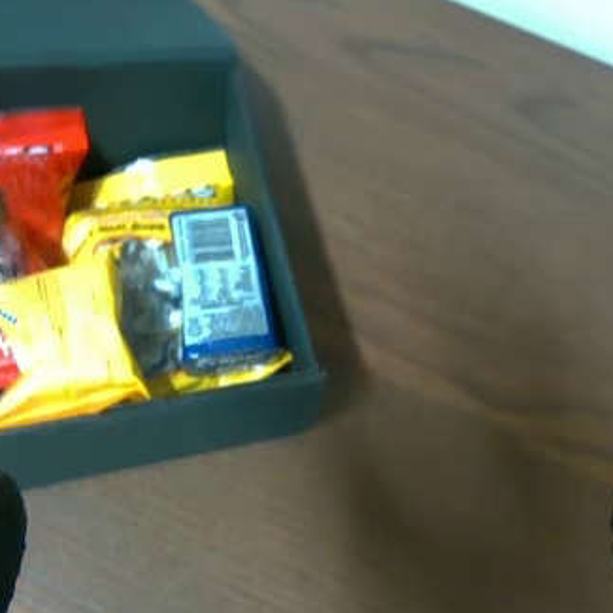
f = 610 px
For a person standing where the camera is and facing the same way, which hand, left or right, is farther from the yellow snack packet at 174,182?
right
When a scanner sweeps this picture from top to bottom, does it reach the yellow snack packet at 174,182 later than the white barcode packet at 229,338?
no
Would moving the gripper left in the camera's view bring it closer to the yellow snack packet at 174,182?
yes
